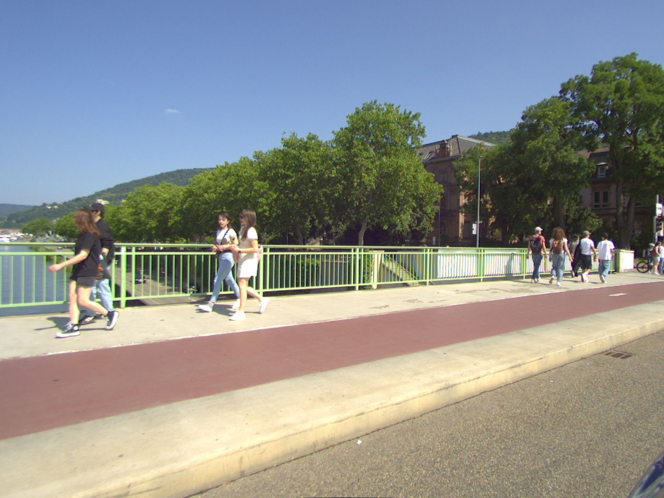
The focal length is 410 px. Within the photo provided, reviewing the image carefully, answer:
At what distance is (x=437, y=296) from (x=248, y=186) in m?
45.8

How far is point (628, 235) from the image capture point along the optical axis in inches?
1634

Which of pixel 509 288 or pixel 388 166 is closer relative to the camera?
pixel 509 288

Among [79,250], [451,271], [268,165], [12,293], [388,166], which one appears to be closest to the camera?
[79,250]

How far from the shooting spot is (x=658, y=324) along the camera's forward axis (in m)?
7.17

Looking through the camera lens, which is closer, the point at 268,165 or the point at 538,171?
the point at 538,171

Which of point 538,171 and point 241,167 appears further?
point 241,167

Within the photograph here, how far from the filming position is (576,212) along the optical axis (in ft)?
181

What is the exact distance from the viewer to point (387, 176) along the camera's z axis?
142 ft

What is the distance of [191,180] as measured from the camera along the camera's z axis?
69199mm

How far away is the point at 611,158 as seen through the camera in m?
47.8

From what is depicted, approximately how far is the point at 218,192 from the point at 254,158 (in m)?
6.61

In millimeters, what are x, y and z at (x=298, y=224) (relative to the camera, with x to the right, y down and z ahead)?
(-3997, -2864, 49504)

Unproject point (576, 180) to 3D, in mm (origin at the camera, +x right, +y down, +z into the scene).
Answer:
(24703, -6687, 40651)

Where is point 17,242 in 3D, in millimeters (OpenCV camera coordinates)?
(-4638, -88, 6273)

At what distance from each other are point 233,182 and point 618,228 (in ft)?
148

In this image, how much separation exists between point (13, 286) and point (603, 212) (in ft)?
211

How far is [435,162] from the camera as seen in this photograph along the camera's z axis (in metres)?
72.8

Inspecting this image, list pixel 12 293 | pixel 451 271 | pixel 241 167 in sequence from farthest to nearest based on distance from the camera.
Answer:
pixel 241 167 → pixel 451 271 → pixel 12 293

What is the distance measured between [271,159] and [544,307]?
4188 centimetres

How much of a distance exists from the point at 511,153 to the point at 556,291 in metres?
40.5

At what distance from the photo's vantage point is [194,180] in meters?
69.6

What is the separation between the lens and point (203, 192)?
6117 centimetres
